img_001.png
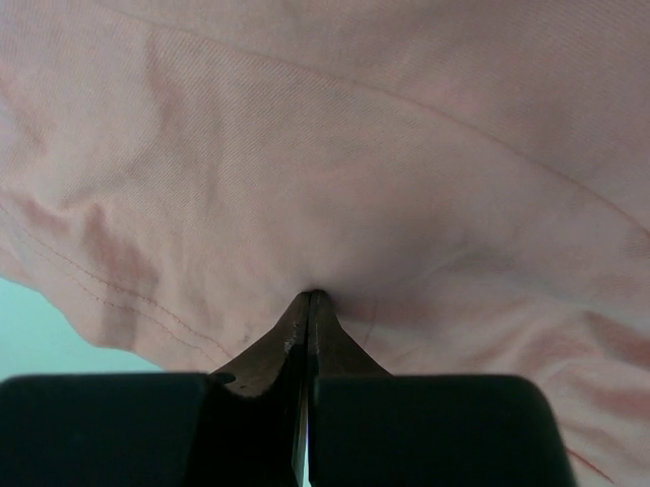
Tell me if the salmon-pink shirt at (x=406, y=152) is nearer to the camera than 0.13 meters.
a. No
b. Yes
b.
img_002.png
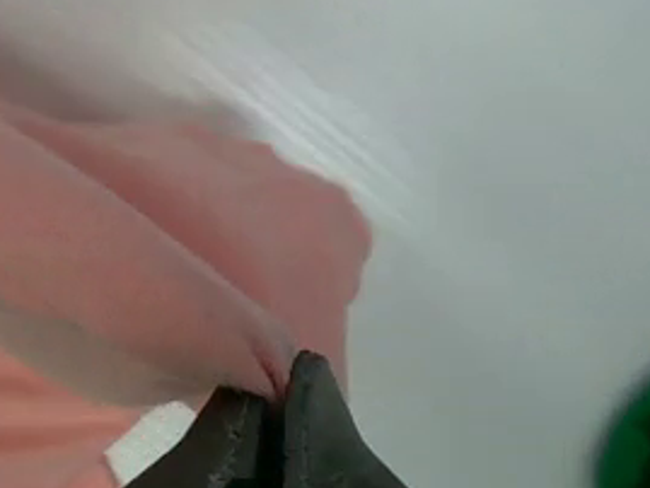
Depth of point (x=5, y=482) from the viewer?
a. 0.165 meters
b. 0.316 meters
b.
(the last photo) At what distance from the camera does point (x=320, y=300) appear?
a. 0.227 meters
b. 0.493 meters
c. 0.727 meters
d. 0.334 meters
d.
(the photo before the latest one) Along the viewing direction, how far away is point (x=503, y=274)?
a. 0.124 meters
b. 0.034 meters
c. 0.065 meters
a.
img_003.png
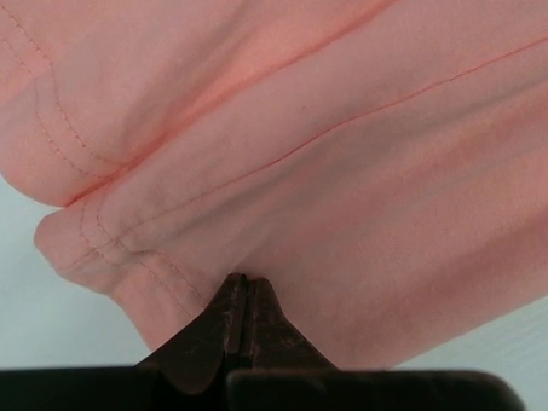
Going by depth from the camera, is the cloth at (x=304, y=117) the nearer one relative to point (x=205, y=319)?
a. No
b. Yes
a.
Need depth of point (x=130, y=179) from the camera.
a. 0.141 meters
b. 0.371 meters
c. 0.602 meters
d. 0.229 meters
a.
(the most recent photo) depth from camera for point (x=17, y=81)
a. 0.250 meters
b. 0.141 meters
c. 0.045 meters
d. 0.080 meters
b.
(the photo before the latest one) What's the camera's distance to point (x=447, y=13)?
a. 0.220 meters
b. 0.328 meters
b.
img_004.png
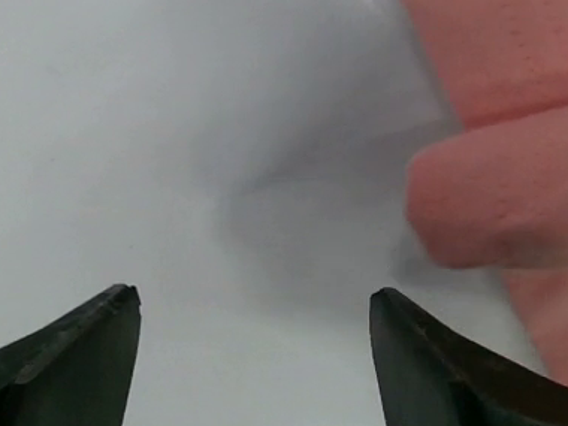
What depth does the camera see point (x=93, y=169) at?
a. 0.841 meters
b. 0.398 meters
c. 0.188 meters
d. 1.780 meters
c.
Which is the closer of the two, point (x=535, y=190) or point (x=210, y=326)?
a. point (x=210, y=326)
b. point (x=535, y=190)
b.
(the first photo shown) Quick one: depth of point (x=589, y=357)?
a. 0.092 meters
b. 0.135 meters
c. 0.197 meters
b.
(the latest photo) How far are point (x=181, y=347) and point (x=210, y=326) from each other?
0.021 meters
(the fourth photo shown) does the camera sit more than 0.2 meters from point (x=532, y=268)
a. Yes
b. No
b.
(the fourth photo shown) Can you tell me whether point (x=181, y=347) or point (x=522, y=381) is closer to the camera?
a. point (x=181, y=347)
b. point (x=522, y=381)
b.
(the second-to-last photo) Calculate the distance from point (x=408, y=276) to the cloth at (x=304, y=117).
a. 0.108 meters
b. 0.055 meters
b.
